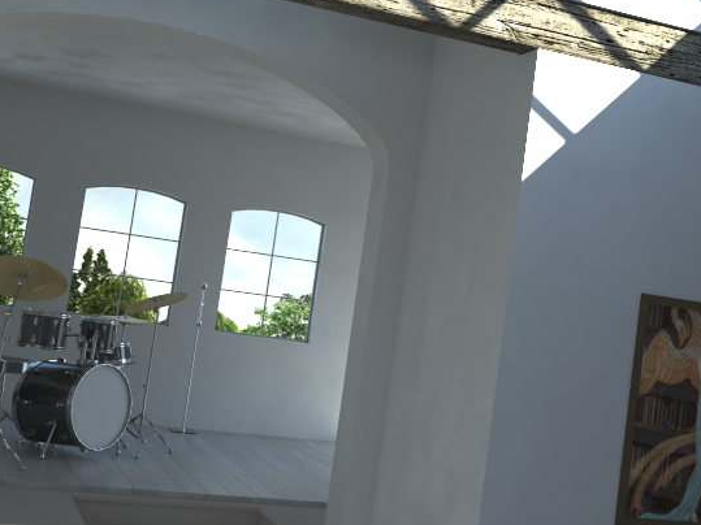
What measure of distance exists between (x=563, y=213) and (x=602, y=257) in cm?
28

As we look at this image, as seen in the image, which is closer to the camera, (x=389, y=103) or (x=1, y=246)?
(x=389, y=103)

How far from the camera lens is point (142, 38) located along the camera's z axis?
7794mm

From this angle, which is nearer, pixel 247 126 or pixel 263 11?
pixel 263 11

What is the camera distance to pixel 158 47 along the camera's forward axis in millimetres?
8027

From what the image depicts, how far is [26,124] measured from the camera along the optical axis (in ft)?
34.7

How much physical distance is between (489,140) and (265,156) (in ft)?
19.9

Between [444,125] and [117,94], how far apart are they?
5176 mm

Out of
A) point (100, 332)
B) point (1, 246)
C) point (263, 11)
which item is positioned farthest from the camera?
point (1, 246)

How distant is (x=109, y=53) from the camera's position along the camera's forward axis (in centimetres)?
852

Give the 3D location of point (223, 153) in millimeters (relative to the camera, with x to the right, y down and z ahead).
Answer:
(-1221, -1046, 11126)

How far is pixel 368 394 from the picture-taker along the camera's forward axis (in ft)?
20.1

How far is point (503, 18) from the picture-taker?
16.4ft

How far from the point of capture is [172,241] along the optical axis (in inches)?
436

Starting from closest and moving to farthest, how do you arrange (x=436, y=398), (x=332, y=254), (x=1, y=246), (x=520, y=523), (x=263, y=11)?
(x=520, y=523), (x=436, y=398), (x=263, y=11), (x=1, y=246), (x=332, y=254)

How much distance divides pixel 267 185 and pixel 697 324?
257 inches

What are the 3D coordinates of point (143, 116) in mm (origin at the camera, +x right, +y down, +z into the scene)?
(-1935, -1375, 10885)

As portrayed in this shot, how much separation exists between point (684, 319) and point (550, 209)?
85 centimetres

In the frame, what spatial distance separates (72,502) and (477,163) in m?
3.35

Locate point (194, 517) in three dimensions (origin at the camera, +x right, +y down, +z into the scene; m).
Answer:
(-0.99, 1.63, 7.51)

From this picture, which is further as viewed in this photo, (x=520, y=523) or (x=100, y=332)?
(x=100, y=332)

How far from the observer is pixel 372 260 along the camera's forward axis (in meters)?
6.21

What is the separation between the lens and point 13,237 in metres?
10.6
